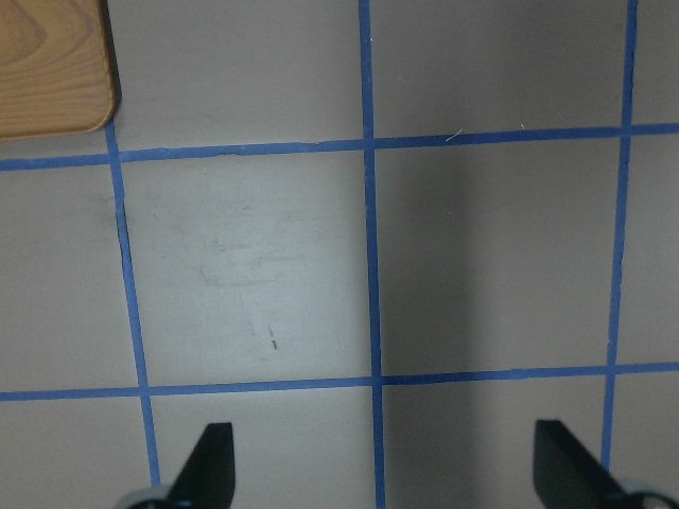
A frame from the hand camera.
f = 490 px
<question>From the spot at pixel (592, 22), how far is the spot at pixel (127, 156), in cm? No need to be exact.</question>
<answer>44 cm</answer>
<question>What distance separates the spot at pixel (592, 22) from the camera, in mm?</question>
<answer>441 mm</answer>
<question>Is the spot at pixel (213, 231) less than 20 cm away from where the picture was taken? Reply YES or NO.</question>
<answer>NO</answer>
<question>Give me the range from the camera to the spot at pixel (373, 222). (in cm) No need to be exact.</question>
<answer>48 cm</answer>
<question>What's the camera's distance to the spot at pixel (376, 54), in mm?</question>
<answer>446 mm</answer>
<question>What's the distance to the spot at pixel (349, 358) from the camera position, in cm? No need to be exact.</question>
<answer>50 cm</answer>
